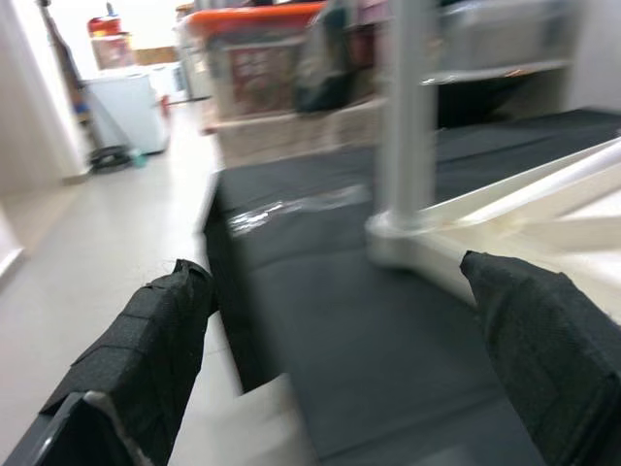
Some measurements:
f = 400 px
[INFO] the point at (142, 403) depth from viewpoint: 7 centimeters
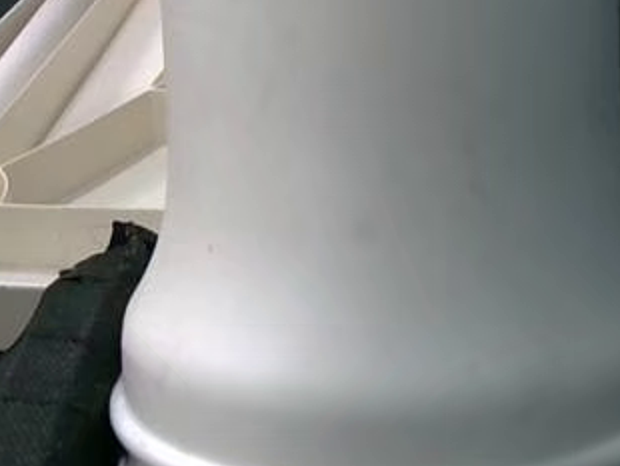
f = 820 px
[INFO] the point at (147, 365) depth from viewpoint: 6 centimeters
